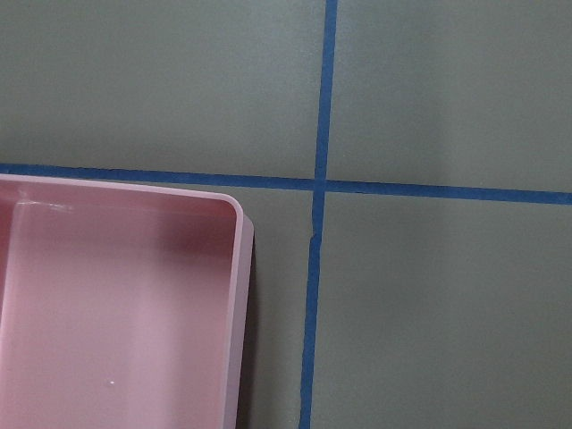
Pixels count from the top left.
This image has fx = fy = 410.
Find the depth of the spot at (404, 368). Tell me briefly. Roughly 349 millimetres from the viewpoint.
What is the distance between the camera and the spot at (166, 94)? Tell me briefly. Somewhere near 377 millimetres.
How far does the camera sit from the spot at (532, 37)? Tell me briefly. It's roughly 355 millimetres from the lens.
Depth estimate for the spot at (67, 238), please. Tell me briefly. Looks like 375 millimetres.
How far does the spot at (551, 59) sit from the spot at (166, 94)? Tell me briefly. My estimate is 338 millimetres.
